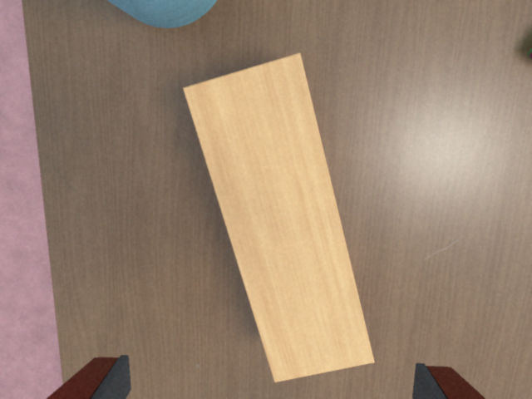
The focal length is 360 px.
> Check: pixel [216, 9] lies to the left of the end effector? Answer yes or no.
yes
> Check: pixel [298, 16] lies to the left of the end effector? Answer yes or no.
no
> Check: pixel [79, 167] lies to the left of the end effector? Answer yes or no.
yes
